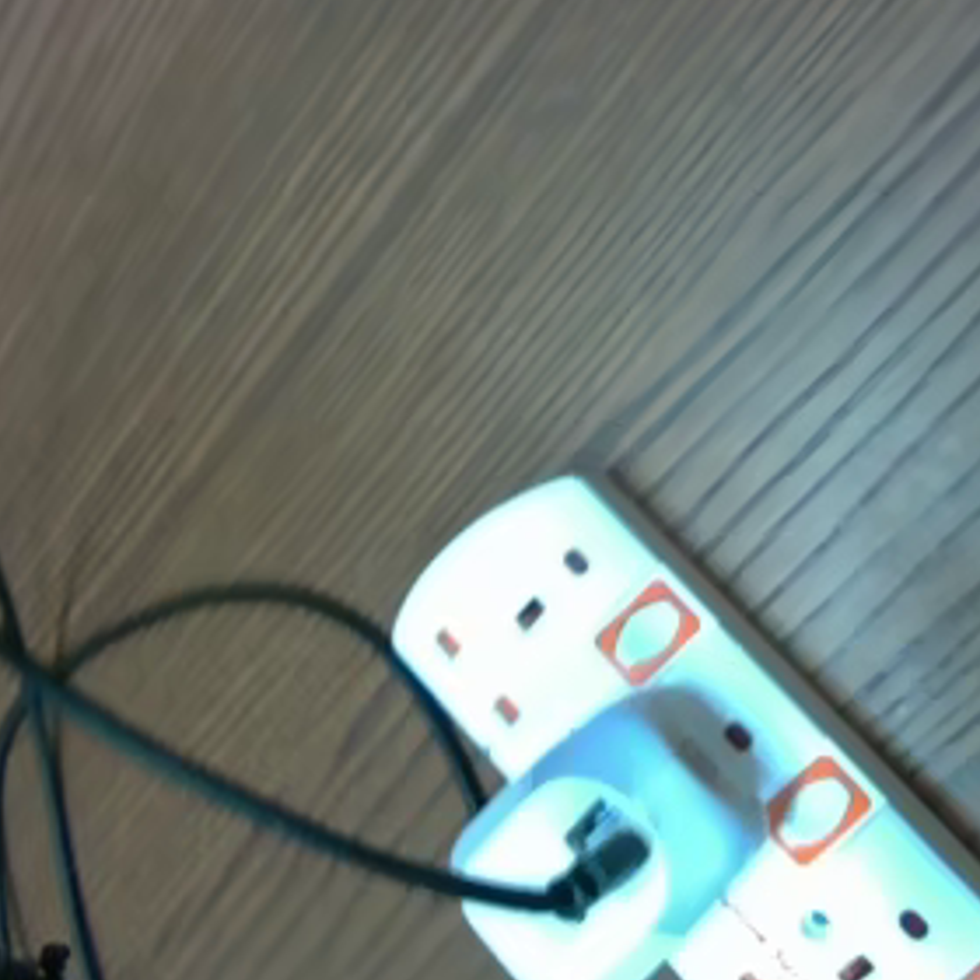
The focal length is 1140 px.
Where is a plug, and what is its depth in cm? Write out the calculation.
Location: (617, 817)
Edges: (538, 759), (689, 930)
Span in the image = √((689 - 538)² + (930 - 759)²) = 228 px
Physical span ≈ 4.6 cm
Distance = focal length × physical span / span in the image = 1140 × 4.6 / 228 = 23.0 cm
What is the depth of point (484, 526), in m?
0.273
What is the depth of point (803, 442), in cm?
26.4
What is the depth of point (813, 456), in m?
0.264
